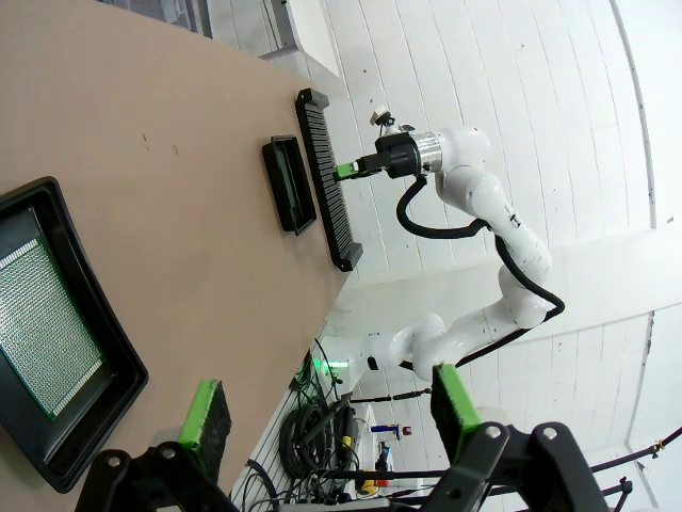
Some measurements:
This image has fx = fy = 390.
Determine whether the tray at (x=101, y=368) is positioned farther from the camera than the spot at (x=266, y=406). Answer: no
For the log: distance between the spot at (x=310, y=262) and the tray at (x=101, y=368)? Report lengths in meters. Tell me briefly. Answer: Roughly 0.58 metres in a straight line.
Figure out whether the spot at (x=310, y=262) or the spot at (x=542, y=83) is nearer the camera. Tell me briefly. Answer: Should be the spot at (x=310, y=262).
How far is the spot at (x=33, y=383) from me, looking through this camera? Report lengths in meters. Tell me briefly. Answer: Looks like 0.21 metres.
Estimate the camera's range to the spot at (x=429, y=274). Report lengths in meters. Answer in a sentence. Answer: That's 2.14 metres.
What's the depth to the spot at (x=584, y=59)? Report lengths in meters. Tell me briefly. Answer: 1.64 metres from the camera.
